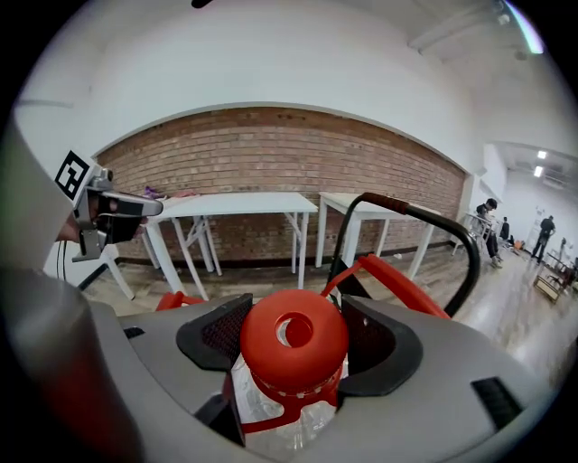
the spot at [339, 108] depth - 795 mm
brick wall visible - yep
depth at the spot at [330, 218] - 1278 mm
